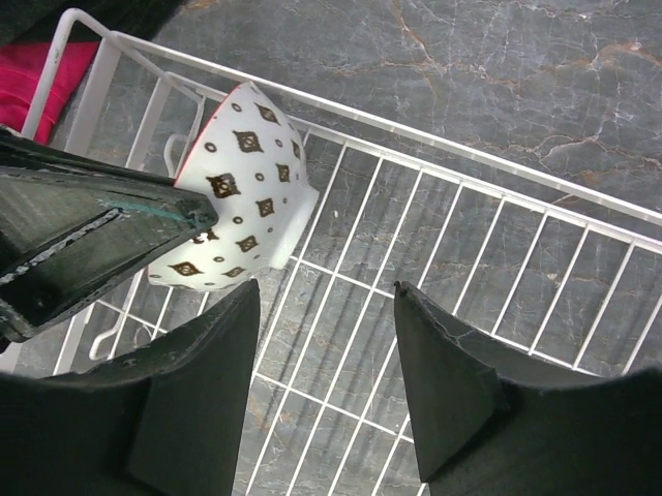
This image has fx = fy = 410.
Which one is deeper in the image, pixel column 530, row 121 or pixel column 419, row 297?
Of pixel column 419, row 297 and pixel column 530, row 121, the one sitting further away is pixel column 530, row 121.
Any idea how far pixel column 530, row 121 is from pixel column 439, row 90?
Pixel column 439, row 90 lies at a distance from pixel column 530, row 121 of about 0.068 meters.
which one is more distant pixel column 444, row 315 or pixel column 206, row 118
Comparing pixel column 444, row 315 with pixel column 206, row 118, the object at greater depth is pixel column 206, row 118.
